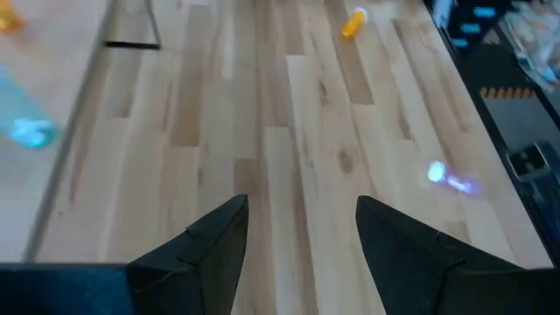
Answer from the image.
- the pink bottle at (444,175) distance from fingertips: 349 mm
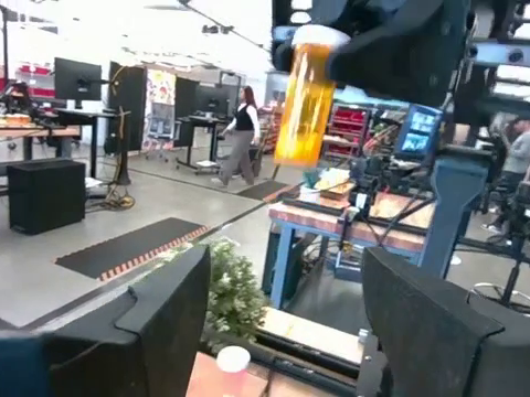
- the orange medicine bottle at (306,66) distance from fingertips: 83 mm
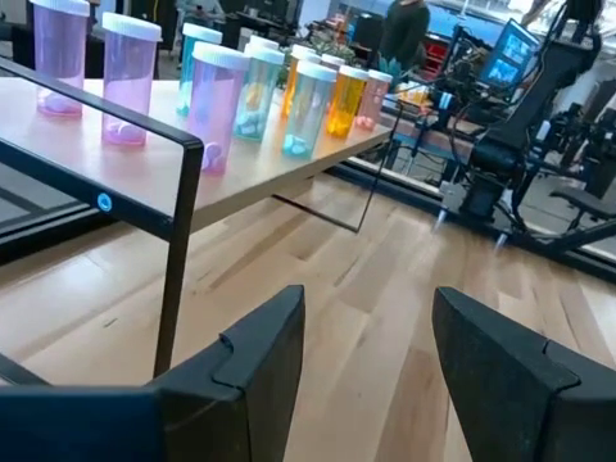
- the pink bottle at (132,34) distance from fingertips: 179 mm
